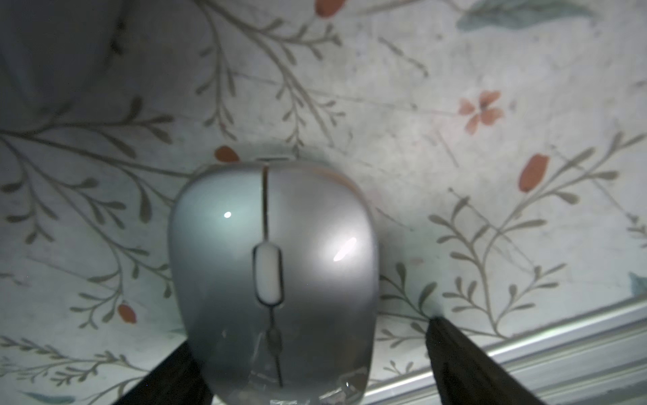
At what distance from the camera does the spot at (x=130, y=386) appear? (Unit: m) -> Depth: 0.113 meters.
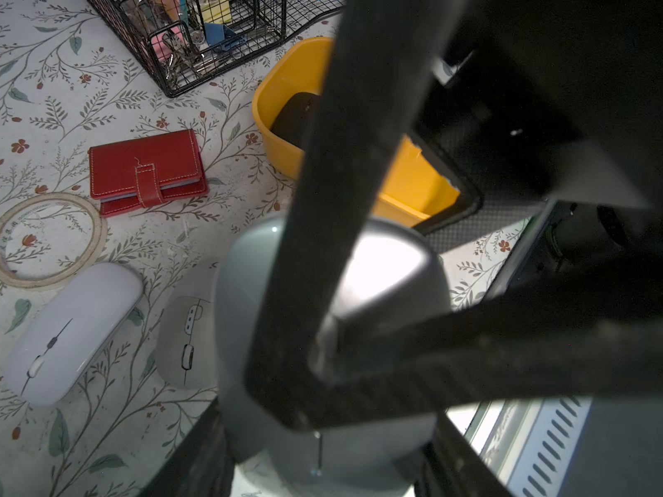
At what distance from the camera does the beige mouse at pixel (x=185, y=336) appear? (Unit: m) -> Depth: 0.216 meters.
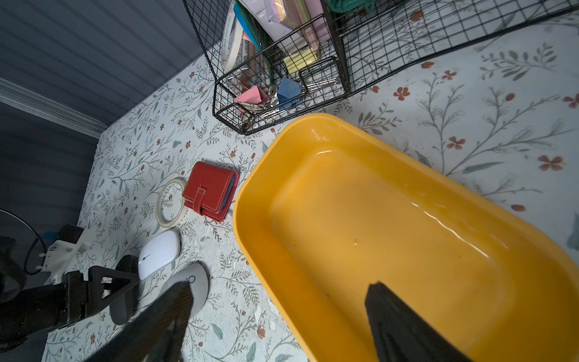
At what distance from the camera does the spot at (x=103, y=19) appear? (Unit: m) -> Depth: 0.452 meters.
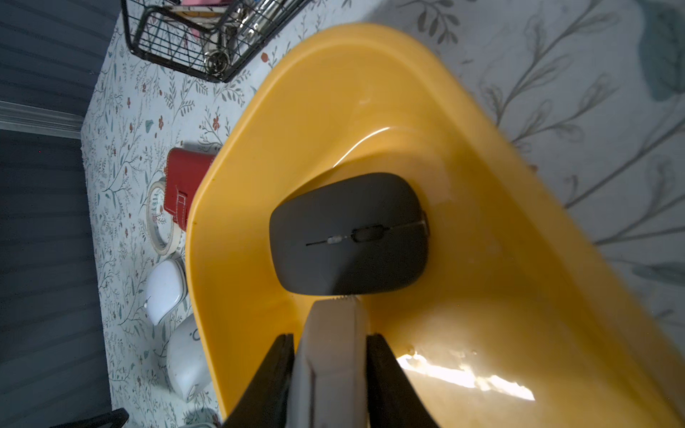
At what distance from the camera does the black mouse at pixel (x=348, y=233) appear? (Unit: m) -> Depth: 0.128 meters.
